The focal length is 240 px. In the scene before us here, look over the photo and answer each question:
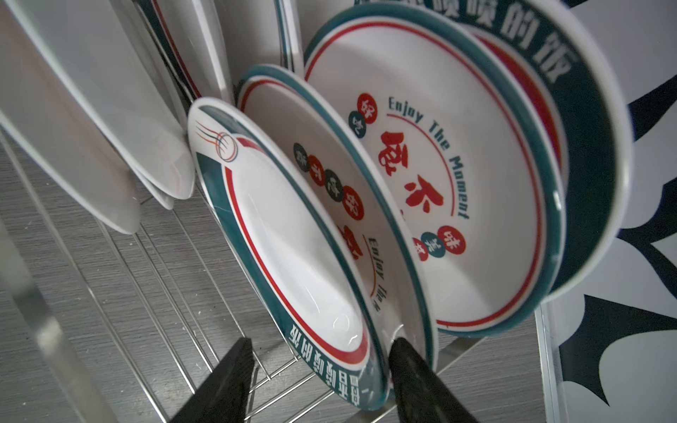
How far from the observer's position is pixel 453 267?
0.473ft

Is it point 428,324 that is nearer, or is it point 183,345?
point 428,324

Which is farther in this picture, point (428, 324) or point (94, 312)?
point (94, 312)

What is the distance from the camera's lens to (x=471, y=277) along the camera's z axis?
134 millimetres

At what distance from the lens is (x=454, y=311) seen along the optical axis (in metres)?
0.148

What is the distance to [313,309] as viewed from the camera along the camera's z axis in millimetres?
188

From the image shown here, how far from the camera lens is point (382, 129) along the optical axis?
0.147m

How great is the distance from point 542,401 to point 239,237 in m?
0.380

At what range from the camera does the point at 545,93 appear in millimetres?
89

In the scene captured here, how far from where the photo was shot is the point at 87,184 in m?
0.121

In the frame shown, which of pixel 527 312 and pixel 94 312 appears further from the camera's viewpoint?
pixel 94 312

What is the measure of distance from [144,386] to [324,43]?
0.330m

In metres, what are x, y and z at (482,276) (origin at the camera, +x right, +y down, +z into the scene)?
(0.086, 0.031, 0.127)

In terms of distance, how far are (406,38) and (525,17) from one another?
0.136ft

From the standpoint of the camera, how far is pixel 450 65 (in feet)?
0.314

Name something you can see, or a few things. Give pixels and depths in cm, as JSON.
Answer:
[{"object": "teal-rimmed plate", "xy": [293, 249], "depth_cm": 17.6}]

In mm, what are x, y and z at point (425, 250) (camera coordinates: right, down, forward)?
(69, 23, 160)

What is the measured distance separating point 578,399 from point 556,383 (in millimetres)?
26
